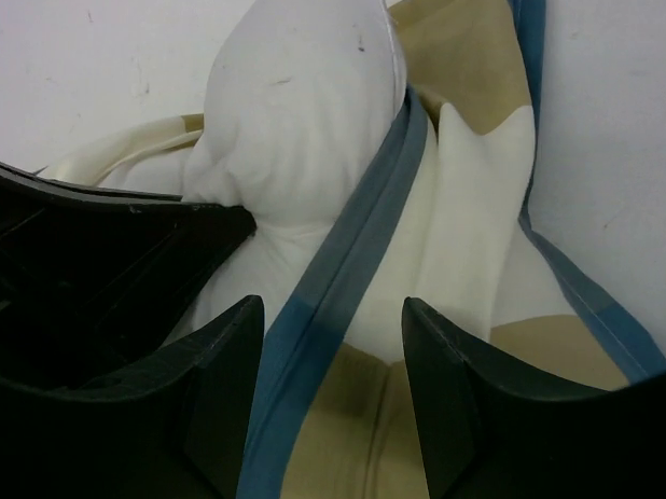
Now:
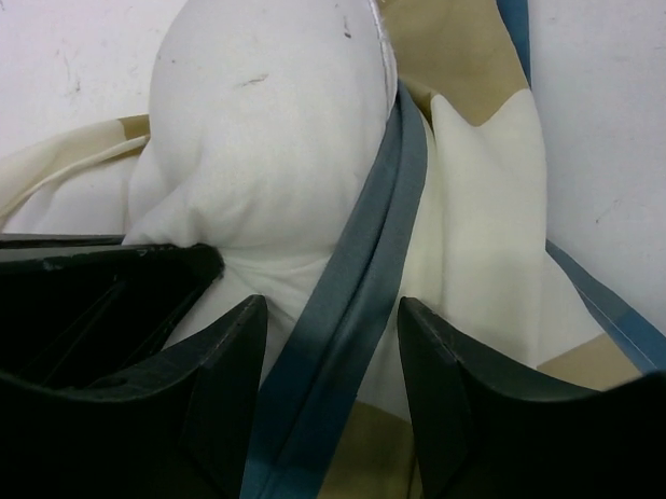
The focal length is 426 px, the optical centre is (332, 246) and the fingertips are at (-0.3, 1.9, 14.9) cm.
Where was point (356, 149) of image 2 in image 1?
[360, 140]
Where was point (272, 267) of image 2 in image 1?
[287, 233]
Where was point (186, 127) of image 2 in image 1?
[228, 116]
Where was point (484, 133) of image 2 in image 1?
[486, 140]
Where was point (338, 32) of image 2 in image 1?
[353, 47]
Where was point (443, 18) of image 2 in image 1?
[462, 37]
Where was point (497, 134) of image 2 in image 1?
[496, 143]
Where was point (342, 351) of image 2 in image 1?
[332, 302]
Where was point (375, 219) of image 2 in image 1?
[372, 197]
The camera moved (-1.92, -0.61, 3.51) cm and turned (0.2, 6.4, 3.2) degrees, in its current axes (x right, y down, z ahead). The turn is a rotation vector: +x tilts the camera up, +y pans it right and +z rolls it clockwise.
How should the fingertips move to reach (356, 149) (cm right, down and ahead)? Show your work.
In image 1: (360, 140)
Lens distortion: small
Without the rotation = (360, 140) rotated by (-0.2, -6.4, -3.2) degrees = (306, 142)
Shift in x = 306 - 356 = -50 px
Pixels from centre = 306 - 332 = -26 px
Depth = (focal length · move right - pixels from centre · move ahead) / shift = (426 · (-1.92) - (-26) · 3.51) / (-50) = (-817.92 - (-91.26)) / (-50) = -726.66 / (-50) = 14.5 cm
Right of the camera = (x - centre x) · depth / focal length = (356 - 332) · 14.5 / 426 = 0.8 cm
Down from the camera = (y - centre y) · depth / focal length = (149 - 246) · 14.5 / 426 = -3.3 cm
From the fingertips = (right, down, depth) - fingertips = (0.8, -3.3, 14.5) - (-0.3, 1.9, 14.9) = (1.1, -5.2, -0.4) cm
Between the fingers? no
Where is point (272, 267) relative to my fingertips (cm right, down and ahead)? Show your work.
In image 1: (287, 233)
Lens distortion: small
Without the rotation = (287, 233) rotated by (-0.2, -6.4, -3.2) degrees = (238, 238)
Shift in x = 238 - 272 = -34 px
Pixels from centre = 238 - 332 = -94 px
Depth = (focal length · move right - pixels from centre · move ahead) / shift = (426 · (-1.92) - (-94) · 3.51) / (-34) = (-817.92 - (-329.94)) / (-34) = -487.98 / (-34) = 14.4 cm
Right of the camera = (x - centre x) · depth / focal length = (272 - 332) · 14.4 / 426 = -2.0 cm
Down from the camera = (y - centre y) · depth / focal length = (267 - 246) · 14.4 / 426 = 0.7 cm
From the fingertips = (right, down, depth) - fingertips = (-2.0, 0.7, 14.4) - (-0.3, 1.9, 14.9) = (-1.7, -1.2, -0.5) cm
Between the fingers? maybe
